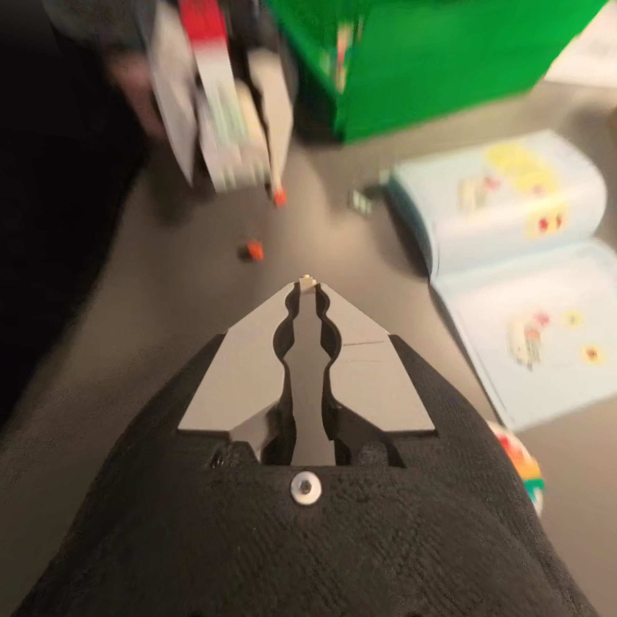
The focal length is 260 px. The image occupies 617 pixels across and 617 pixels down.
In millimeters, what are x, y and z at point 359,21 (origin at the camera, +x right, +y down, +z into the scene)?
(66, -376, 339)

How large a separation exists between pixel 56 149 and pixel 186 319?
6.06 inches

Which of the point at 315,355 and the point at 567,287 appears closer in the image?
the point at 315,355

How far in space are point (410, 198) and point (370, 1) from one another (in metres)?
0.312

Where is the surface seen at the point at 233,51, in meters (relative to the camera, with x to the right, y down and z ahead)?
(-0.051, -0.175, 0.176)

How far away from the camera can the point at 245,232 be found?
0.785 ft

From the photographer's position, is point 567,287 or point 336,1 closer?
point 567,287

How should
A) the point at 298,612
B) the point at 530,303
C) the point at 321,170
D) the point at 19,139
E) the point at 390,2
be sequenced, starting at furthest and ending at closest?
the point at 390,2 → the point at 321,170 → the point at 530,303 → the point at 19,139 → the point at 298,612

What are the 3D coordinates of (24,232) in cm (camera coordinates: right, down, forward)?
(-18.5, -4.9, 16.9)

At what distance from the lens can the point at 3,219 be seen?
0.521ft

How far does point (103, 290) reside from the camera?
215mm

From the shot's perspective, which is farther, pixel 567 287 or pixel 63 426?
pixel 567 287

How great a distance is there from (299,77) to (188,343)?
0.995 feet

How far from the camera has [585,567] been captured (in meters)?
0.161

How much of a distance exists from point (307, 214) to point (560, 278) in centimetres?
23.5

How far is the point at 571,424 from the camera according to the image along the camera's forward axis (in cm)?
19.1

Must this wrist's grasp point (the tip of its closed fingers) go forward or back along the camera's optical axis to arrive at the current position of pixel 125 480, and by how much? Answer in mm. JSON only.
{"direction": "back", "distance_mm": 98}

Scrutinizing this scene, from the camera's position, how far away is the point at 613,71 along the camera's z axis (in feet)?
1.118

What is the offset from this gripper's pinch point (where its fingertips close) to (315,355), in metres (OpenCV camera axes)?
(0.006, 0.051, 0.049)

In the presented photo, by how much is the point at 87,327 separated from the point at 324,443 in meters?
0.202

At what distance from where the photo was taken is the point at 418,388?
7.5 centimetres

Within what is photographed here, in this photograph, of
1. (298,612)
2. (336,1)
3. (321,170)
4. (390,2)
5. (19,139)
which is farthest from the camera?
(390,2)

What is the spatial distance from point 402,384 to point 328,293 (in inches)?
2.27

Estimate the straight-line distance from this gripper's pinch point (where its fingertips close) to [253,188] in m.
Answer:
0.158

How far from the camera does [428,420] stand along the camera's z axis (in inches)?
2.61

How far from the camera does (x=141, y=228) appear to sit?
0.236 metres

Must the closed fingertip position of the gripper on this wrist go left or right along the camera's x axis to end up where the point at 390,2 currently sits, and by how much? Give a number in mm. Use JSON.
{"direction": "right", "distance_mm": 108}
